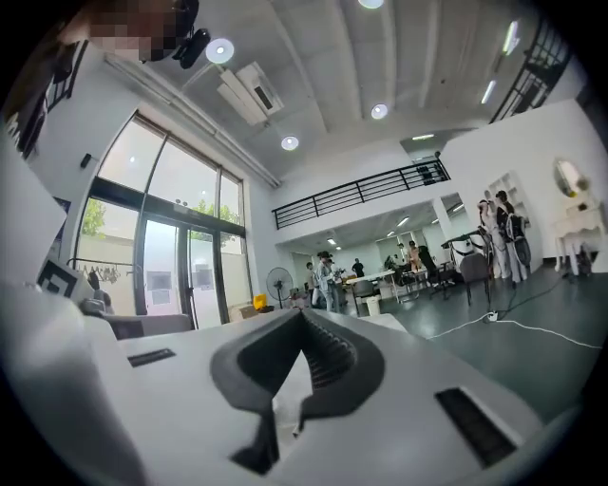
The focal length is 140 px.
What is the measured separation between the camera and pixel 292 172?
16.907 feet

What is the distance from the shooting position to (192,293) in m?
2.020

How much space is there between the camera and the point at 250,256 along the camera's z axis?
3632 millimetres

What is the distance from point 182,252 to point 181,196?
1.149 m

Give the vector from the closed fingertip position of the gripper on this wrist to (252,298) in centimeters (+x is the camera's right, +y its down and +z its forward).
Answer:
(-135.6, 146.8, 331.1)

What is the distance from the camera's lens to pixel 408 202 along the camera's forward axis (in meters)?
3.465

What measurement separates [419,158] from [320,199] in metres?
4.698

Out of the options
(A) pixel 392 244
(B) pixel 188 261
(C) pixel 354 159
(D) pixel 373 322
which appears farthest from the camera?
(A) pixel 392 244

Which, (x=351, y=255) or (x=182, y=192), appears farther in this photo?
(x=351, y=255)

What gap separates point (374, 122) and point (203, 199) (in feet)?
19.635

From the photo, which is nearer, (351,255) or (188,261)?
(188,261)

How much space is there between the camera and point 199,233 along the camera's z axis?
249.9cm

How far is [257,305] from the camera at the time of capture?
118.19 inches

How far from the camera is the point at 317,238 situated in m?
5.348

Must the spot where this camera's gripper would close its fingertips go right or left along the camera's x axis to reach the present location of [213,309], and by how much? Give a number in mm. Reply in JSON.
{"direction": "left", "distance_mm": 1757}

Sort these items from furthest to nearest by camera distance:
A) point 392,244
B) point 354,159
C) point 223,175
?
point 392,244
point 354,159
point 223,175

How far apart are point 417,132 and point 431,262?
4.567m

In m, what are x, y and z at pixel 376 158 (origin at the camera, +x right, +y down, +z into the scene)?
(2.345, -2.681, 4.065)

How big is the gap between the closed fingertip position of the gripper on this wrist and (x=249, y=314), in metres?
3.045

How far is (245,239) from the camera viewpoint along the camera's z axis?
12.379 ft

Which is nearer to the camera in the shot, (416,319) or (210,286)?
(416,319)

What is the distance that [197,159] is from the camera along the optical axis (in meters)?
2.753

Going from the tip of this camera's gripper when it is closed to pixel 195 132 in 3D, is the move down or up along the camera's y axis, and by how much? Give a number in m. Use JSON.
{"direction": "up", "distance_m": 2.546}

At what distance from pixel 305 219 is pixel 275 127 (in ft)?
10.654

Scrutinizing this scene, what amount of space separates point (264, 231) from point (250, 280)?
1.555 meters

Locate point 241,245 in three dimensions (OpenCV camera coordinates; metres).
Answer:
(-1.716, 0.159, 3.694)

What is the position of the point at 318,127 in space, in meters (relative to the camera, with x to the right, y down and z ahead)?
(0.473, -3.937, 4.288)
